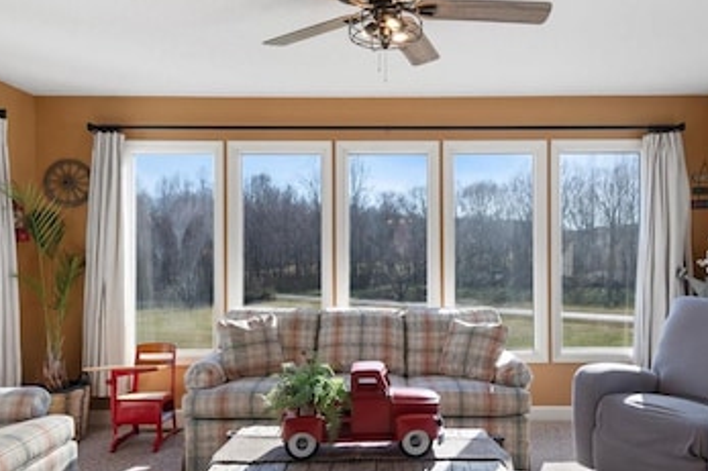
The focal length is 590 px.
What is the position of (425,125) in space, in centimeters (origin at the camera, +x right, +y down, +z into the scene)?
(60, -89, 482)

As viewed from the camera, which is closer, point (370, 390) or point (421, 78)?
point (370, 390)

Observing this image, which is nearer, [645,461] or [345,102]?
[645,461]

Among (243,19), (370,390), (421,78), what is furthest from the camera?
(421,78)

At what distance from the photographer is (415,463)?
2.47 meters

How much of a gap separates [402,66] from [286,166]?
4.45ft

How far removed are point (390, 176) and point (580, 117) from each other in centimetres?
162

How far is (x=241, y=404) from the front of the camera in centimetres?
352

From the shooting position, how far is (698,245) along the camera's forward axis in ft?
15.4

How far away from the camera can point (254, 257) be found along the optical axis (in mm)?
4920

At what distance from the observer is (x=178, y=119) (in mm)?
4930

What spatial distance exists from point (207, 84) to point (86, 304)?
194cm

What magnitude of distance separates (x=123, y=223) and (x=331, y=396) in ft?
9.50

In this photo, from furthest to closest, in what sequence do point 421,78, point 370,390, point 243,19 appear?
point 421,78 → point 243,19 → point 370,390

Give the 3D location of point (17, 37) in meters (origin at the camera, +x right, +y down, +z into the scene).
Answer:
(-1.97, -1.16, 3.67)

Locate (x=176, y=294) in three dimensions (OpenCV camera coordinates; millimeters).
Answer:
(-1436, 491, 4932)

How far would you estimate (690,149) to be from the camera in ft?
15.5

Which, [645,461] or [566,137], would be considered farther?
[566,137]

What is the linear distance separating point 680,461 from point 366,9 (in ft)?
8.74

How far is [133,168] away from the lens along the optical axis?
16.3ft

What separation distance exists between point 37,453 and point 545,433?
3.31m

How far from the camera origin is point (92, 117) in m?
4.98

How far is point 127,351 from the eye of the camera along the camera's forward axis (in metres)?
4.76
